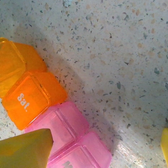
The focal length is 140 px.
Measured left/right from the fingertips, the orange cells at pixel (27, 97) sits 5 cm left.
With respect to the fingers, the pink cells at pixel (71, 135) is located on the left.
